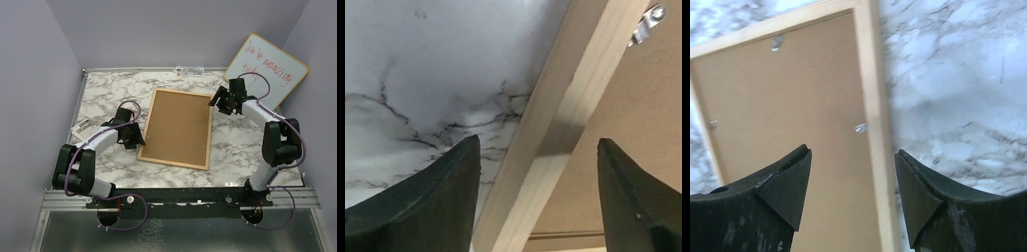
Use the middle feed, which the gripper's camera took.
Operator: which is deeper pixel <370, 31> or pixel <415, 238>
Robot: pixel <370, 31>
Operator: which is deeper pixel <559, 106> or pixel <667, 82>
Robot: pixel <667, 82>
Operator: which is deeper pixel <558, 211> or pixel <639, 15>
Robot: pixel <558, 211>
